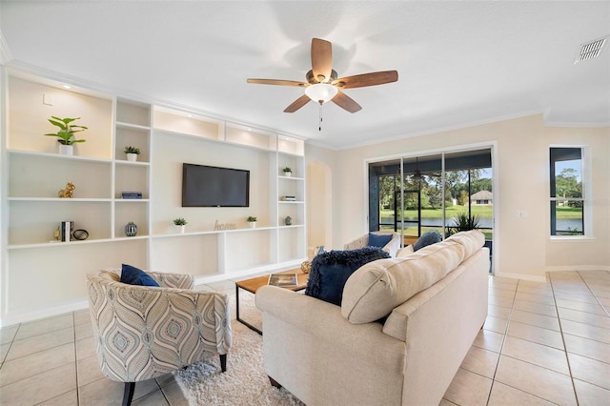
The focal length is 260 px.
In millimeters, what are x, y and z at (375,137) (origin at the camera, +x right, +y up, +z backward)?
(1552, 1446, -5789)

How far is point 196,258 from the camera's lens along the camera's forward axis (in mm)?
4328

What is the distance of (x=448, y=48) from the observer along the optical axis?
246 cm

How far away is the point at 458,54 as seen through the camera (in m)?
2.57

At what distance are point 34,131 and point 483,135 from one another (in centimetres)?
641

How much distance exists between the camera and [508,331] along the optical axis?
8.32 ft

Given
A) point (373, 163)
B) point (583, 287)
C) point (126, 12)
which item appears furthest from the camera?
point (373, 163)

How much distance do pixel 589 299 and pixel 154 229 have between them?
593 centimetres

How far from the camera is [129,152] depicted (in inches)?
138

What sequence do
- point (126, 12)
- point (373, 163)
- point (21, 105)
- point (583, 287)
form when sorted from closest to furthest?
1. point (126, 12)
2. point (21, 105)
3. point (583, 287)
4. point (373, 163)

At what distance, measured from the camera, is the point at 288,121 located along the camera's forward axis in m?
4.61

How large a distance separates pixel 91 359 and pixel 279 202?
3.64 metres

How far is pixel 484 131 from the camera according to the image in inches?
180

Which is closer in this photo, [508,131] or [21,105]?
[21,105]

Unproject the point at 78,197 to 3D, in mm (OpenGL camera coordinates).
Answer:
(-2785, 64, -3215)

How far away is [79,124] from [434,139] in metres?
5.69

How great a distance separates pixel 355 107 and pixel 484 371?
2.72m

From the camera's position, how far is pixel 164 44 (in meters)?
2.42

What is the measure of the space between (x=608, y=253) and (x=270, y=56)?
6.76 metres

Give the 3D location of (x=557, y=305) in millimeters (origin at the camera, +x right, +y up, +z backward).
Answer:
(3031, -1232, -3143)

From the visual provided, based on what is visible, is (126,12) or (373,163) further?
(373,163)

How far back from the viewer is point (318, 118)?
445cm
